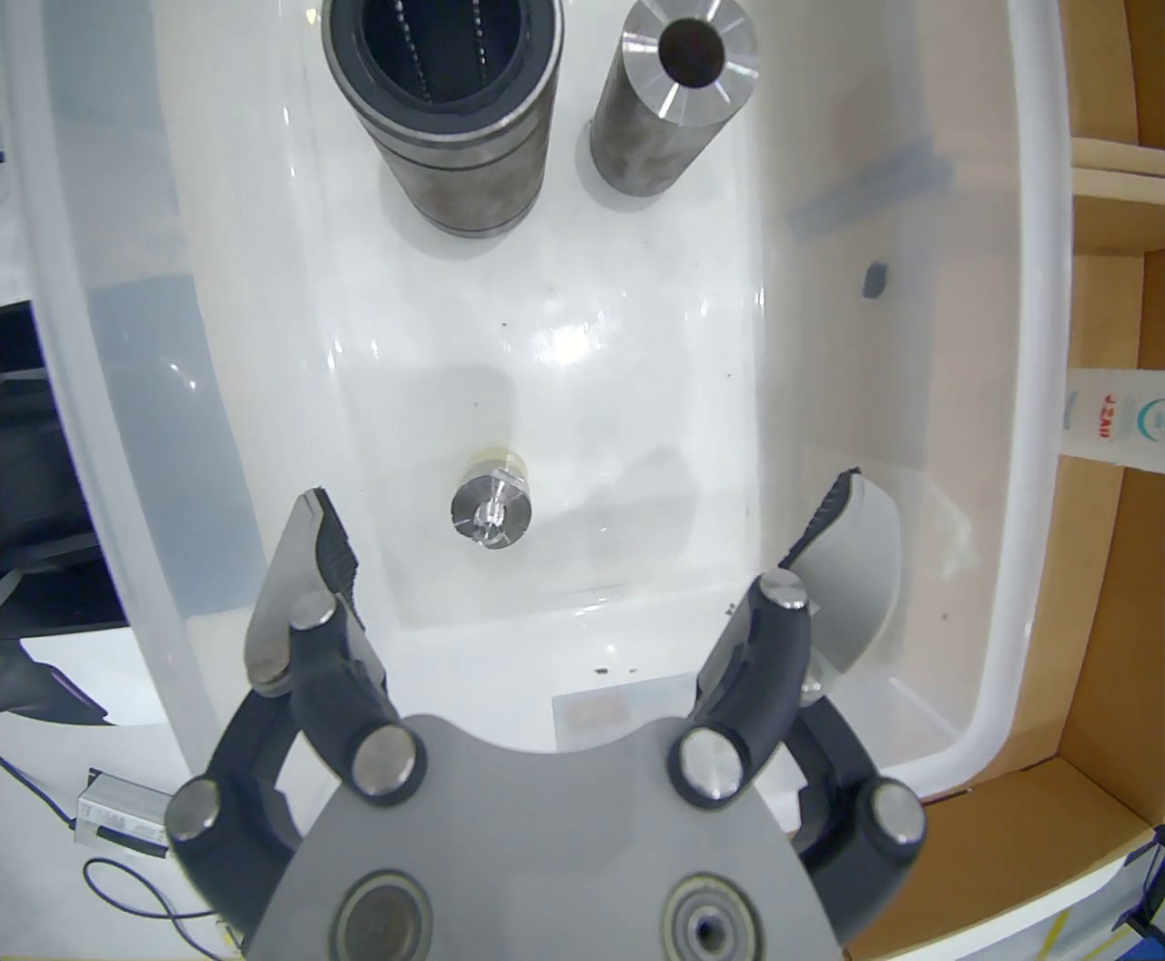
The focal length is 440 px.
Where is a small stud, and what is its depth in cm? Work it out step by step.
Pixel: (488, 511)
Edge pixels: (450, 510), (529, 496)
Size in the image = √((529 − 450)² + (510 − 496)²) = 80 px
True size ≈ 2.4 cm
Depth = focal length × true size / size in the image = 440 × 2.4 / 80 = 13.2 cm
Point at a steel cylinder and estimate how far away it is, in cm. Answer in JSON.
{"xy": [671, 98], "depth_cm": 10.9}
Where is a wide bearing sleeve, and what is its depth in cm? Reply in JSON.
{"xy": [445, 107], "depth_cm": 9.0}
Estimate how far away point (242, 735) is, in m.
0.074
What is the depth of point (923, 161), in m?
0.099
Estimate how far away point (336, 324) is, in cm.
16.1
